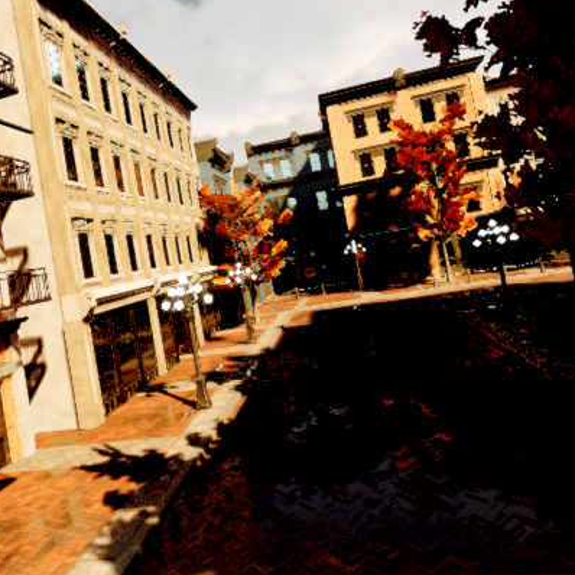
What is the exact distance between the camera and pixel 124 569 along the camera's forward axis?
21.6ft

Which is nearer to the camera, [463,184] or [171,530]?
[171,530]

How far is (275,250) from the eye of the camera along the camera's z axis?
25443 mm

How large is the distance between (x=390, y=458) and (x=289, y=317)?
1877 centimetres

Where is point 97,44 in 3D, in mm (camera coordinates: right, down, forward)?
(-7033, -9064, 15655)

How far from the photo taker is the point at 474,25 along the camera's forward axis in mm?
8956

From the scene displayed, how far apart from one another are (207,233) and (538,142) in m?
21.3

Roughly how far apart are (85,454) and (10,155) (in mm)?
8541

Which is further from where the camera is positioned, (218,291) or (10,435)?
(218,291)

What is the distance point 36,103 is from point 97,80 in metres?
3.96

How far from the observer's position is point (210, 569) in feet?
21.7

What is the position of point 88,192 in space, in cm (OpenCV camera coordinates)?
(-637, -307, 1398)

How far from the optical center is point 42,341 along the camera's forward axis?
42.1 feet

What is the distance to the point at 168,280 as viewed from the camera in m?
19.0

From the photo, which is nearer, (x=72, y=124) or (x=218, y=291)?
(x=72, y=124)

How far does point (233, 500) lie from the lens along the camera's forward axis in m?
8.32

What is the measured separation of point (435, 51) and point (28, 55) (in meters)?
10.9

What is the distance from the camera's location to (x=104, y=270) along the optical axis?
1420cm

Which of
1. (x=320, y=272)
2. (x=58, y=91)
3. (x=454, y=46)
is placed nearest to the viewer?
(x=454, y=46)

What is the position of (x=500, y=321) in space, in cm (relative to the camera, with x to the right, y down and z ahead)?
(767, 109, 1807)

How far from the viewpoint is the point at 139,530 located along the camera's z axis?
7.46 meters

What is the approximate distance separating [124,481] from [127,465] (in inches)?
29.6

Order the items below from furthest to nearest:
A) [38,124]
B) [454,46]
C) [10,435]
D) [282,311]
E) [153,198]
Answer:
[282,311] > [153,198] > [38,124] > [10,435] > [454,46]
